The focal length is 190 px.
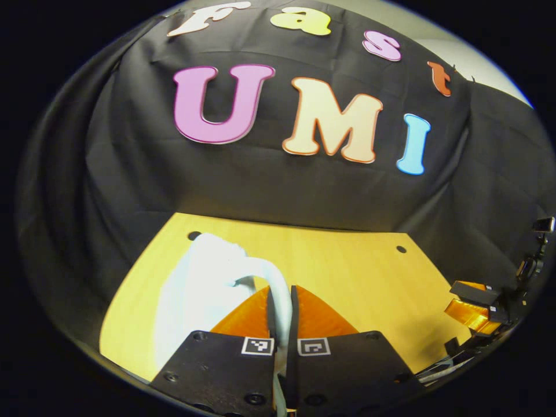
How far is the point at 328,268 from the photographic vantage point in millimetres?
510

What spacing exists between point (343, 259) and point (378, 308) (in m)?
0.222

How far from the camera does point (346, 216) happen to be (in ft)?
2.407

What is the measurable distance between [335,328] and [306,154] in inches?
22.42

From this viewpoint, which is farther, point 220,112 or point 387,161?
point 387,161

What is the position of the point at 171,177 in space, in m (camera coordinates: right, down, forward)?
(-0.386, -0.128, 0.586)

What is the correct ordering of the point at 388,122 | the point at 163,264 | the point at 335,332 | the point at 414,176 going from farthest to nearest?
1. the point at 414,176
2. the point at 388,122
3. the point at 163,264
4. the point at 335,332

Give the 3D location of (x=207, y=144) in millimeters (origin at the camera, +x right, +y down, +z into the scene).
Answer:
(-226, -232, 530)

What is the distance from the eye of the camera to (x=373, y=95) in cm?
45.4

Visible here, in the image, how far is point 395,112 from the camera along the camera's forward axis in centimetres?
48.6

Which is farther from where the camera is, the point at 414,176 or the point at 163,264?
the point at 414,176

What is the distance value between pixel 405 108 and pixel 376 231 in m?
0.635

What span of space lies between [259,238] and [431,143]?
2.760ft

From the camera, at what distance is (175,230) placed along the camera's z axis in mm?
558

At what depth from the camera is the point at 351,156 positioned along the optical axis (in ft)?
1.902

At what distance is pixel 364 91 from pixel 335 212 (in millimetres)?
537

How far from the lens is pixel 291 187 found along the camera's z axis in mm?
643

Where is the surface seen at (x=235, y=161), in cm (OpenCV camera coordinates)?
(-13.9, -17.2, 57.4)

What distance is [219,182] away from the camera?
2.010ft

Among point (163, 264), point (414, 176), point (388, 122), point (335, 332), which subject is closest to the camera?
point (335, 332)

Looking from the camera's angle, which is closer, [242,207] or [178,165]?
[178,165]

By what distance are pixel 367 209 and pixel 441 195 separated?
390mm

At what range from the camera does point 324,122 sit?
51.1 centimetres
